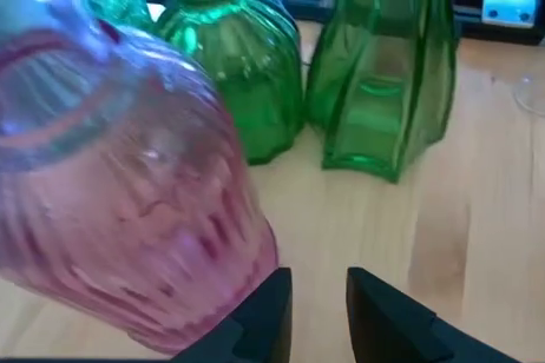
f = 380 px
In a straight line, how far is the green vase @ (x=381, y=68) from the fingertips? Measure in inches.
3.5 in.

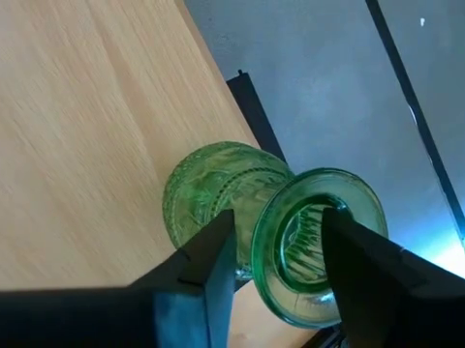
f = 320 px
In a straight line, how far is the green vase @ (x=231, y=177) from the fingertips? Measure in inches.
1.7 in.

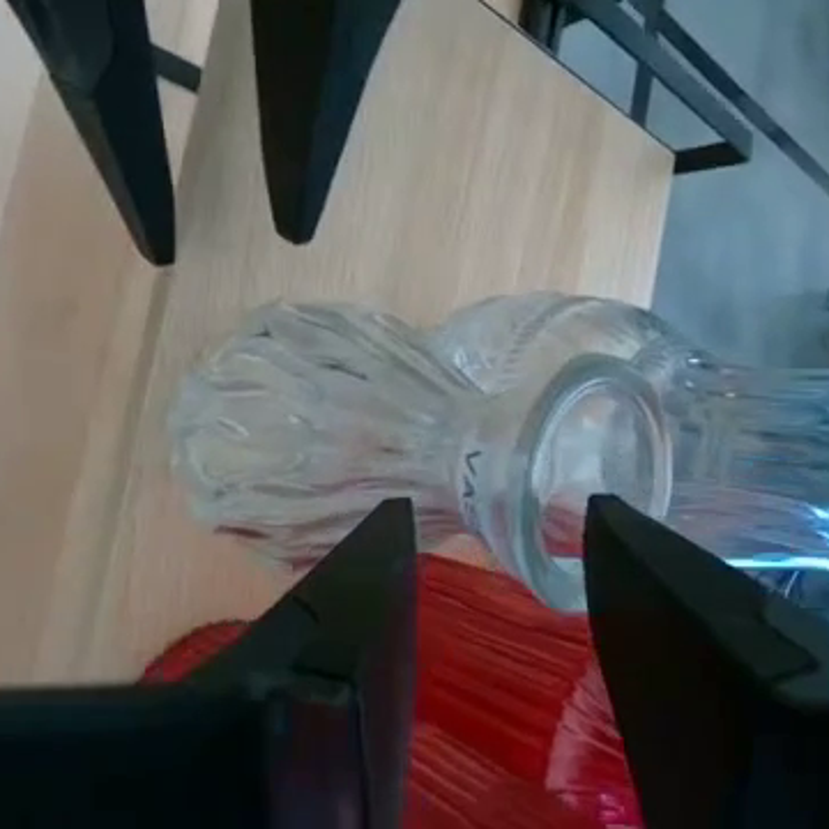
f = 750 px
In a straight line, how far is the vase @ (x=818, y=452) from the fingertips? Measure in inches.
2.9 in.

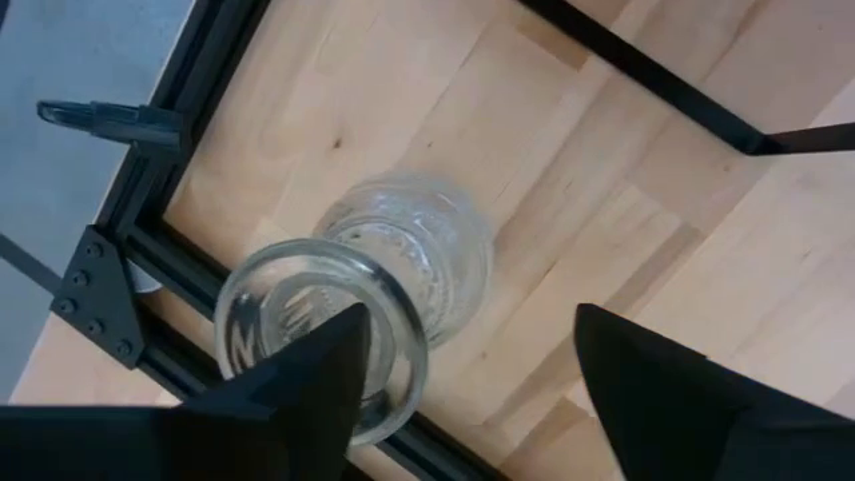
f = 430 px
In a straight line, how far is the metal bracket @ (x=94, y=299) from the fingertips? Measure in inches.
9.3 in.

